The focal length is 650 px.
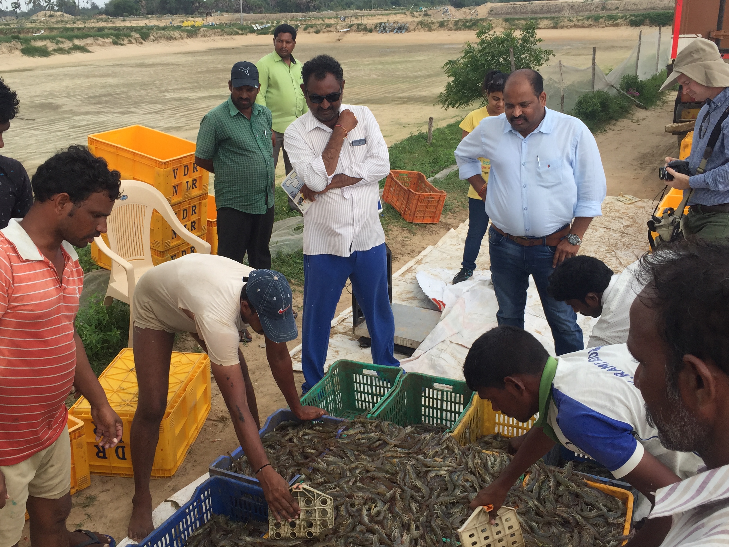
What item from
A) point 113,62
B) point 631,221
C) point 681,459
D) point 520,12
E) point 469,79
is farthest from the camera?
point 520,12

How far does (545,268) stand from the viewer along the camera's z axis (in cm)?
449

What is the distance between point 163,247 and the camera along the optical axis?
6280 mm

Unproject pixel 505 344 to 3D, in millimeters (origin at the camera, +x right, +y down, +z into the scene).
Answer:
(572, 288, 2631)

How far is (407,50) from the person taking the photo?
4152 centimetres

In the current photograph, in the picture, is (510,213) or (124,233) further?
(124,233)

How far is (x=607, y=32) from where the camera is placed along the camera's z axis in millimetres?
45994

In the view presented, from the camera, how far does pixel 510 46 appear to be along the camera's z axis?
13023 millimetres

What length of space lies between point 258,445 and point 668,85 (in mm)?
4486

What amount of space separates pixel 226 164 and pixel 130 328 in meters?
1.62

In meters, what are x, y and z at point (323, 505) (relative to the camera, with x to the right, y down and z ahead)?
(-0.20, 1.10, 3.06)

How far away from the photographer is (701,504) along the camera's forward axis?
3.60ft

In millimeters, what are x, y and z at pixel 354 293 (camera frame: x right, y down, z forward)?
(-83, 161, 5286)

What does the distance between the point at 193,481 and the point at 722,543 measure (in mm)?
3697

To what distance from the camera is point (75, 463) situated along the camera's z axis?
4015mm

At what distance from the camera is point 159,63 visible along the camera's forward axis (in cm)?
3492

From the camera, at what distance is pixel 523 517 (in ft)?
10.2

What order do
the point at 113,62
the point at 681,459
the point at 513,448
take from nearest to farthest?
the point at 681,459 < the point at 513,448 < the point at 113,62

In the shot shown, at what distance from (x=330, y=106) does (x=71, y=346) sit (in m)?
2.50

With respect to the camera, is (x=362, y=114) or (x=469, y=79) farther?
(x=469, y=79)

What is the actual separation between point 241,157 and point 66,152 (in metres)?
3.00

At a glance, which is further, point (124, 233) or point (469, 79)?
point (469, 79)

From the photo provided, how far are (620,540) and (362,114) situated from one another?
3.17 m
